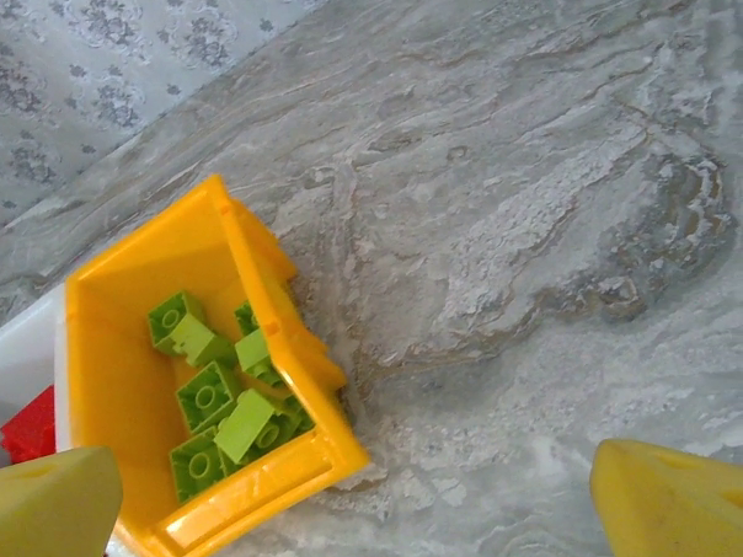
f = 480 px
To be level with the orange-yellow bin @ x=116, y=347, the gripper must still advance 17.6 cm.
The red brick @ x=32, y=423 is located 28.0 cm from the end effector's fingertips.
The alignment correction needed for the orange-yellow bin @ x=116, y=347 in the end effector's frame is 14.2 cm to the left and 8.5 cm down.
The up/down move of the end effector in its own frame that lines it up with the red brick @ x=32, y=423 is 12.7 cm down.
